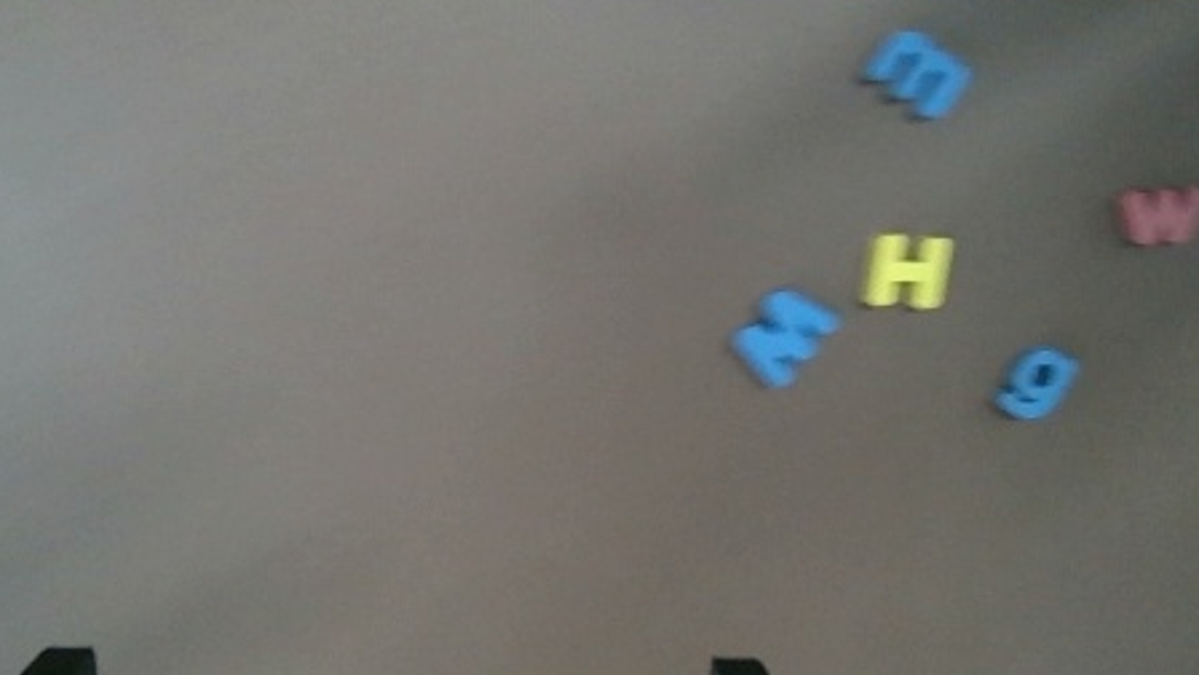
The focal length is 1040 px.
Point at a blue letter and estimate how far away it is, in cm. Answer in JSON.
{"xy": [777, 344], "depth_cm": 44.9}
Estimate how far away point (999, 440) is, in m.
0.475
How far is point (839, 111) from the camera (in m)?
0.435
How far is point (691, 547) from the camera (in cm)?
47.7
